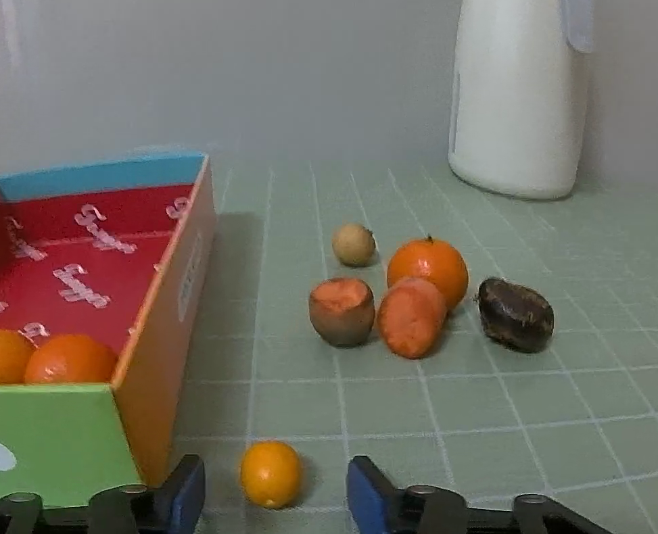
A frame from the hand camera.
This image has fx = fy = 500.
In camera coordinates, the surface at (479, 268) has a depth of 32 cm.
In camera coordinates, the surface at (351, 181) has a depth of 47 cm.
In camera coordinates, the surface at (65, 211) has a depth of 34 cm.
In camera coordinates, the surface at (602, 327) has a depth of 26 cm.
In camera coordinates, the surface at (15, 199) has a depth of 32 cm.
In camera coordinates, the surface at (145, 418) has a depth of 15 cm.
The camera sees the surface at (610, 443) at a depth of 18 cm.
